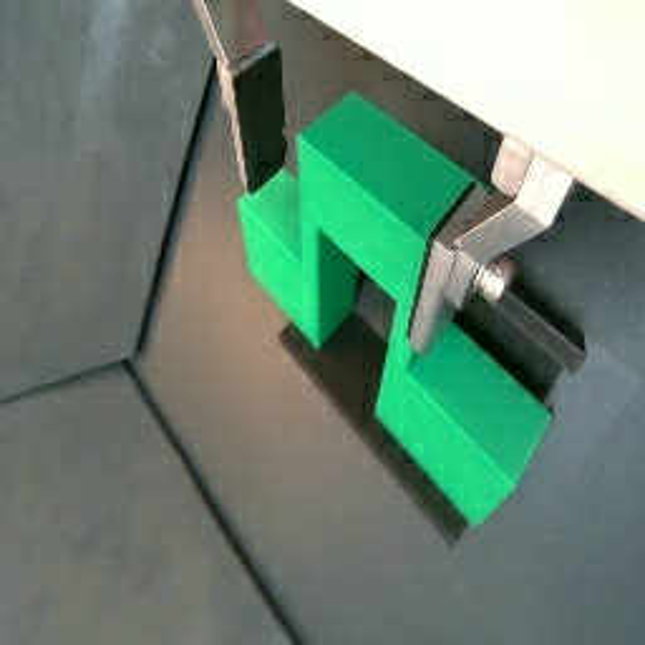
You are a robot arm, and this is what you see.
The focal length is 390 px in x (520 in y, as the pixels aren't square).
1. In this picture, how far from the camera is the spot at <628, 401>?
I'd say 16.8 cm.
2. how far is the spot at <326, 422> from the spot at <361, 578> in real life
Roughly 7.7 cm.
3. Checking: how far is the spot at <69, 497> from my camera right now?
The spot at <69, 497> sits about 32.5 cm away.
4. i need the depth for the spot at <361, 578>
Somewhere near 24.8 cm.
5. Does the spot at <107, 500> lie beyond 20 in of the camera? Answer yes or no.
no
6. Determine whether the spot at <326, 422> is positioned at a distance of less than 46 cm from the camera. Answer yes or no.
yes
